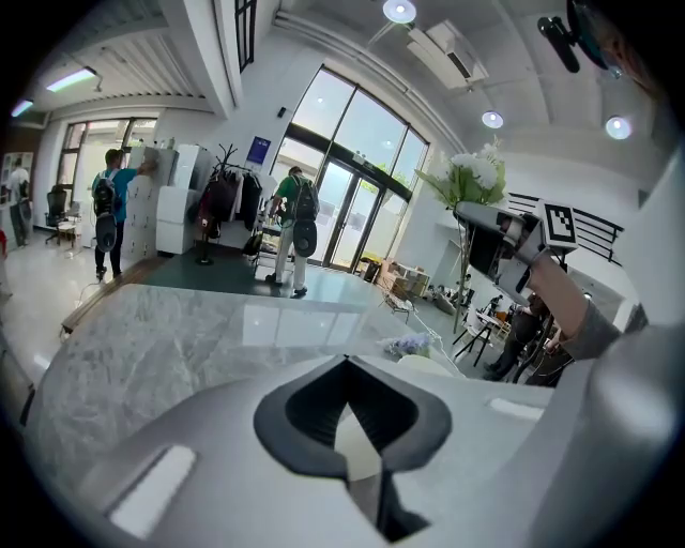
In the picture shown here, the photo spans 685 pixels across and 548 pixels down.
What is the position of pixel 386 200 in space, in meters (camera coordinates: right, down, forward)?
(1.068, -1.944, 3.837)

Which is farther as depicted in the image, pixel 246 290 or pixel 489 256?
pixel 246 290

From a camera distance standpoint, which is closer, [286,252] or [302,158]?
[286,252]

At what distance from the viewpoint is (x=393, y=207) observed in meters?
3.991

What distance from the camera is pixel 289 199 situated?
1.778 meters

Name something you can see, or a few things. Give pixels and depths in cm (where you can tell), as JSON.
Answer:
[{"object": "lilac sprig", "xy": [411, 345], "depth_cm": 48.9}, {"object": "white flowers", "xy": [471, 176], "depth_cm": 18.5}, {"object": "table", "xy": [161, 343]}]

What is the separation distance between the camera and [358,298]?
2.923m

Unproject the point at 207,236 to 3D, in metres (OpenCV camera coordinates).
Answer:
(-1.950, -0.581, 1.856)

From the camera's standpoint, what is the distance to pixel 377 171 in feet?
11.161

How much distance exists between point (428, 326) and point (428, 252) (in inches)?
111.69

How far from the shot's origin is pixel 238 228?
8.037 ft

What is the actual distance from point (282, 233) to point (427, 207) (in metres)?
4.021

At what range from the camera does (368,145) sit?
3.082 m

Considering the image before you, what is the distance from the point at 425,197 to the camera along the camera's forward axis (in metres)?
3.926

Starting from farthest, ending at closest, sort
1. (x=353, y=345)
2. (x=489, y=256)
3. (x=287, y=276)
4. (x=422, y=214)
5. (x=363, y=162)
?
(x=422, y=214), (x=363, y=162), (x=287, y=276), (x=353, y=345), (x=489, y=256)

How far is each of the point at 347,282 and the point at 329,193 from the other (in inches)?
78.54

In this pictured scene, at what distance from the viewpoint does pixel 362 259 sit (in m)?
4.175

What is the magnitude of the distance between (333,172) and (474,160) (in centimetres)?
362.9
